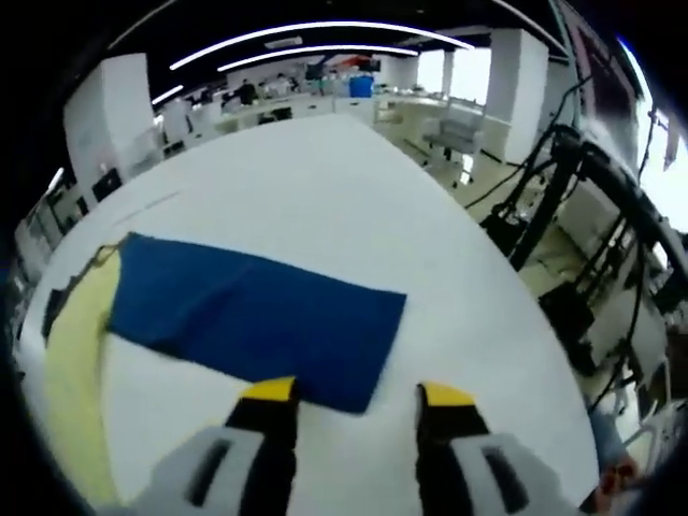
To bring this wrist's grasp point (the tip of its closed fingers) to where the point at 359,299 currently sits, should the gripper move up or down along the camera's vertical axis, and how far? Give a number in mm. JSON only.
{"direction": "up", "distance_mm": 39}

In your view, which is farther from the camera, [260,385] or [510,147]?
[510,147]

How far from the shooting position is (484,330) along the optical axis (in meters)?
0.15

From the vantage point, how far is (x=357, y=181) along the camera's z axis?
0.30m

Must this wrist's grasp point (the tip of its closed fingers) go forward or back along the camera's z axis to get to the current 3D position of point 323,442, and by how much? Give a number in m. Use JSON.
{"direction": "back", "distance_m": 0.026}

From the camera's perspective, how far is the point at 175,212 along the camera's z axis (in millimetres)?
285

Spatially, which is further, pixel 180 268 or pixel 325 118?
pixel 325 118

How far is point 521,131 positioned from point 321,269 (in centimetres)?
425.0

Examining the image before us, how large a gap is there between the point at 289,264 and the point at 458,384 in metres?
0.16

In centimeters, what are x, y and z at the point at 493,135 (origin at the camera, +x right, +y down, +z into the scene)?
(220.5, -221.0, 251.0)

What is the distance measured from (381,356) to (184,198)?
1.402 ft

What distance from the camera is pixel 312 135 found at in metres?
0.49

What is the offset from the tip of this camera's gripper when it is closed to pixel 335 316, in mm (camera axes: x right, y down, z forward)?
(-23, -27, 30)

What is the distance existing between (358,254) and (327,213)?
0.249 ft

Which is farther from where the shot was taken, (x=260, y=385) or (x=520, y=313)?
(x=520, y=313)

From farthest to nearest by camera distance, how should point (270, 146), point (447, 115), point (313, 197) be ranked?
1. point (447, 115)
2. point (270, 146)
3. point (313, 197)

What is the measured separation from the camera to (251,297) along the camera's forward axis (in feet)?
0.55

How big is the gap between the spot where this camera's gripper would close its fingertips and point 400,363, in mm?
21

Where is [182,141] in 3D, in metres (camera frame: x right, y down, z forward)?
(-1.754, -1.397, 1.501)

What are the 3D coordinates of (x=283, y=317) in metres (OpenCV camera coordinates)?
(-0.050, 0.029, 0.155)

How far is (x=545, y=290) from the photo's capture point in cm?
117.5

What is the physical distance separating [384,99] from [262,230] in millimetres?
2494

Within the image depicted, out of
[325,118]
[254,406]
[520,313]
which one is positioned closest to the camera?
[254,406]

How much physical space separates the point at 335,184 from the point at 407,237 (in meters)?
0.14

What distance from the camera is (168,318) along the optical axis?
0.485ft

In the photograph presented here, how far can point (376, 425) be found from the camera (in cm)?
10.9

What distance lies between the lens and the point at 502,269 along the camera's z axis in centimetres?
18.9
